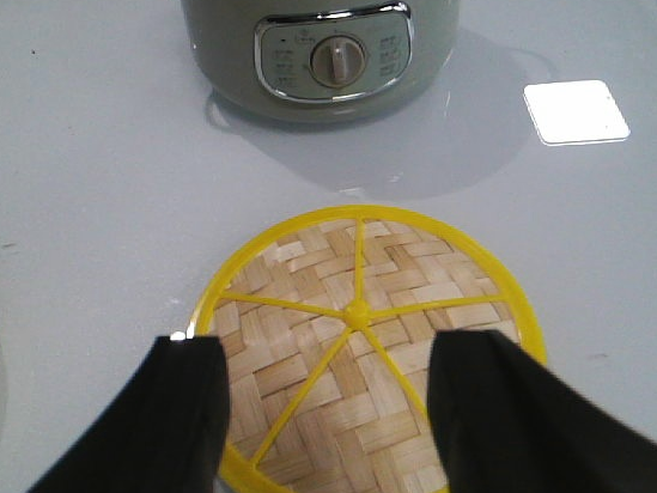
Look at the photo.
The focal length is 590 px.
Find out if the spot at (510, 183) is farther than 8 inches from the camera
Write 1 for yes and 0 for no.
1
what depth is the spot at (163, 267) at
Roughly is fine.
17 inches
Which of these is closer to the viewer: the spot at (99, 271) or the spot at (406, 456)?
The spot at (406, 456)
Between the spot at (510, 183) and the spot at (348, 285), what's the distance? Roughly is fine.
7 inches
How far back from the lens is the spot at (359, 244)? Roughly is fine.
16 inches
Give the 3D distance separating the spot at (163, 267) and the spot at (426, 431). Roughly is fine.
9 inches
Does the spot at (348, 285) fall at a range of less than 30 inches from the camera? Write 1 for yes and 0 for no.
1
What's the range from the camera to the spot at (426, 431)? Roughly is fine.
13 inches
